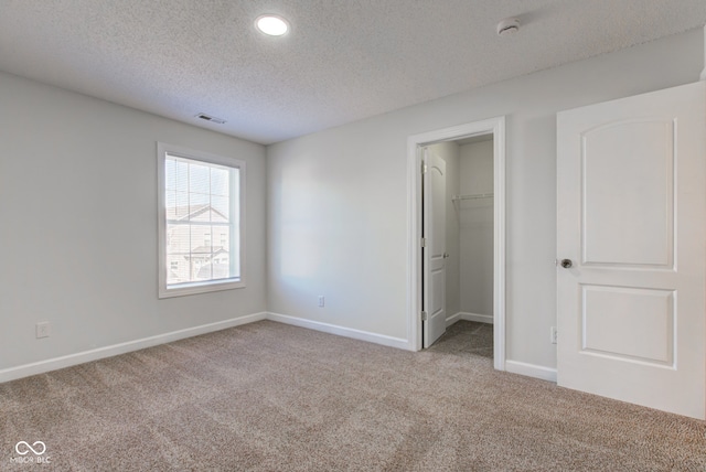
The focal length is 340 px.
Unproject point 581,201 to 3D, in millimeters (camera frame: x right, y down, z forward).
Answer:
(1666, -253, 2465)

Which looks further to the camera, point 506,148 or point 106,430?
point 506,148

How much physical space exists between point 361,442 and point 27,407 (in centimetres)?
227

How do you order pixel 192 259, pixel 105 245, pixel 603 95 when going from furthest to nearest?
pixel 192 259 > pixel 105 245 > pixel 603 95

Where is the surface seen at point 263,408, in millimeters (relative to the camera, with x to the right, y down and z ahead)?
(-602, 1156, 2268)

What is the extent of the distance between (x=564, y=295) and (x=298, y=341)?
2.60 metres

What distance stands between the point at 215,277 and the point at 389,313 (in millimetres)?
2288

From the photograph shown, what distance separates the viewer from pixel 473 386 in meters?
2.59

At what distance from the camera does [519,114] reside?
2828 mm

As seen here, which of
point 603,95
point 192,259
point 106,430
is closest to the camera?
point 106,430

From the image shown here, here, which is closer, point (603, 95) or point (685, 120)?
point (685, 120)

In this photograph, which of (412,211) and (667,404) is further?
(412,211)

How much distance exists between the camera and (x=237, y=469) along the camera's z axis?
168 cm

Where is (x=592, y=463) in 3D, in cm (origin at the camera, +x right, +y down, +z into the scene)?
(121, 114, 170)

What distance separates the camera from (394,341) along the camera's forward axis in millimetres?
3541

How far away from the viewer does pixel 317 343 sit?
3.67 meters

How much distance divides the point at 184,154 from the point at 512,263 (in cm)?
364

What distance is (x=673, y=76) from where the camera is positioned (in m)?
2.28

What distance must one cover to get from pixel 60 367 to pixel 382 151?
3610 millimetres

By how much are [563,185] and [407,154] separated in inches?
56.9

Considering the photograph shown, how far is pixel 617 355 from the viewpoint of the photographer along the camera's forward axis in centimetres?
235

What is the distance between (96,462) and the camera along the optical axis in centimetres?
173

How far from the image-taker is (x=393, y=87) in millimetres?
3006
